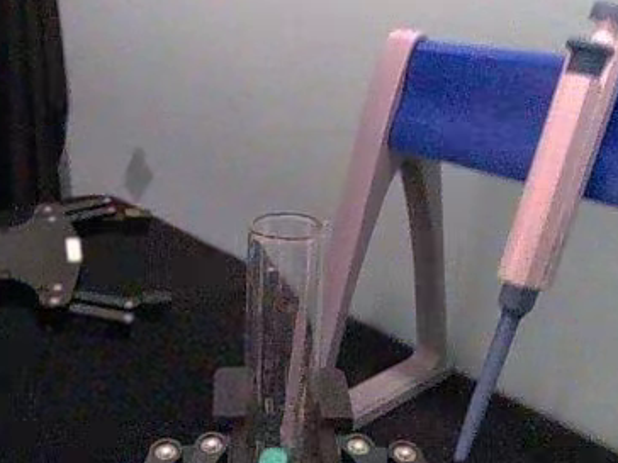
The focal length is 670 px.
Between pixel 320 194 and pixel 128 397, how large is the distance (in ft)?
0.868

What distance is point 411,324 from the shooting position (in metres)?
0.604

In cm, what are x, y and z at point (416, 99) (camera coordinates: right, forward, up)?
(6.4, 40.4, 8.0)

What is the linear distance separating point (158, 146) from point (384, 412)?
0.474 metres

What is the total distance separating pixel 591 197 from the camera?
1.096 ft

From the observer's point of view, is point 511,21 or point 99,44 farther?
point 99,44

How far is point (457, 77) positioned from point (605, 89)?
0.309ft

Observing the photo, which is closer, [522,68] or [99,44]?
[522,68]

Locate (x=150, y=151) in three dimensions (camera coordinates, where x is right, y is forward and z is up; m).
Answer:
(-0.206, 0.850, 0.104)

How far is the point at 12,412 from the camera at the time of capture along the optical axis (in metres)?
0.465

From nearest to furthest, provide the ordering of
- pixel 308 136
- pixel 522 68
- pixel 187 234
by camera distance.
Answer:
pixel 522 68 < pixel 308 136 < pixel 187 234

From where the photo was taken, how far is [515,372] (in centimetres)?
53.3

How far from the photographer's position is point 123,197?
36.49 inches

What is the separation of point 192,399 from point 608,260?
1.004ft

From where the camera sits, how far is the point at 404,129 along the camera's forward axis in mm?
409

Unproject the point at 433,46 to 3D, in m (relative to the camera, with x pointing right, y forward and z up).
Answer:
(0.074, 0.400, 0.111)

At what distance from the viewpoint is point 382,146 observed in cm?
41.5

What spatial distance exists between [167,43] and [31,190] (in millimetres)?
378

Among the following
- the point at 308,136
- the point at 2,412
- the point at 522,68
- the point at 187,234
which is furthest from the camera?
the point at 187,234

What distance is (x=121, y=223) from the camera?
1.474 feet

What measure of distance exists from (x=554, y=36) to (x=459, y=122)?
0.420ft

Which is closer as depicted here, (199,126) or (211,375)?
(211,375)

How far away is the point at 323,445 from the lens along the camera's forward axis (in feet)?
0.475
